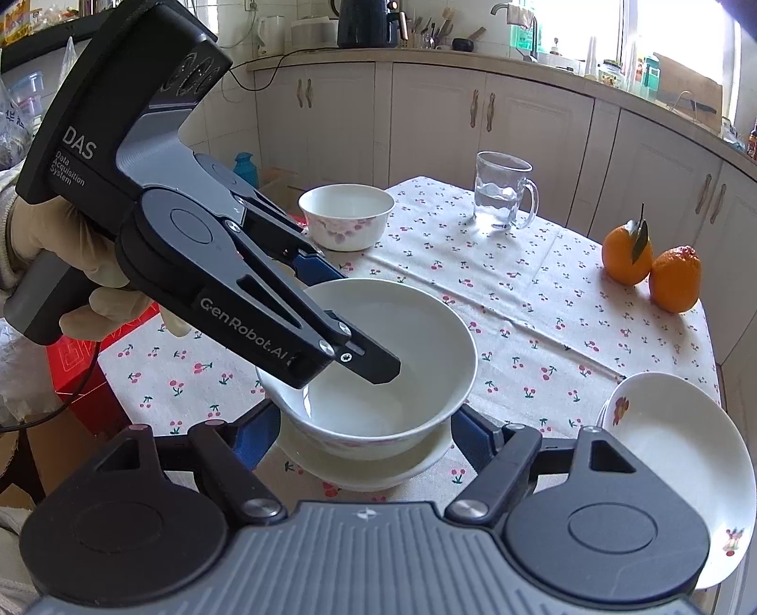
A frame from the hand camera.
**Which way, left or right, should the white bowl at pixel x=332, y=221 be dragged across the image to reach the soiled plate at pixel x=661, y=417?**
Right.

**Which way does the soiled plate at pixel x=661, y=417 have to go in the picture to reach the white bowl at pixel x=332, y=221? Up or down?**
Up.

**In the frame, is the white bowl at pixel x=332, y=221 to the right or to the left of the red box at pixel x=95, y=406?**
Right.

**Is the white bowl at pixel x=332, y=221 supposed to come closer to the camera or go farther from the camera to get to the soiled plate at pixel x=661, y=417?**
Closer.

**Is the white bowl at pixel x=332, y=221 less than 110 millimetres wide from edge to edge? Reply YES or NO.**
YES.

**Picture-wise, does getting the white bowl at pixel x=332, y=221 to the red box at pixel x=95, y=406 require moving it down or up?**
Down.

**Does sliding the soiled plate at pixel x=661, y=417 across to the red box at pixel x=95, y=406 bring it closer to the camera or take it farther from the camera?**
Farther.

